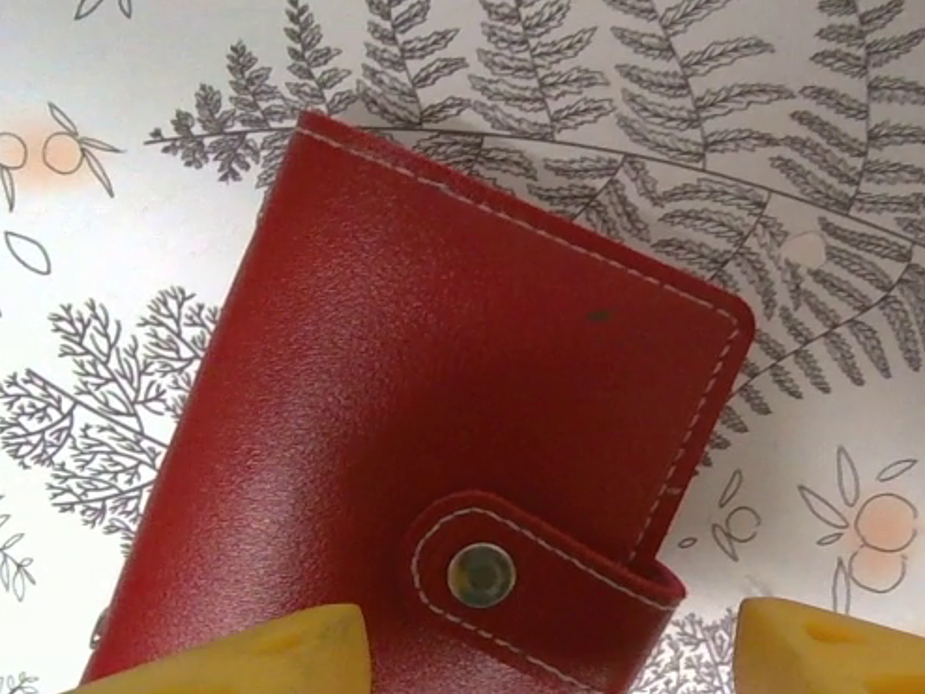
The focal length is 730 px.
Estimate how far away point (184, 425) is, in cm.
10.4
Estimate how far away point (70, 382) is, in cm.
12.3
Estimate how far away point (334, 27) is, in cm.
11.7
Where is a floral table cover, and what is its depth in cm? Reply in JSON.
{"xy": [860, 115], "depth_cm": 11.7}
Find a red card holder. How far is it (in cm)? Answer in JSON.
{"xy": [455, 403], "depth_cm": 10.1}
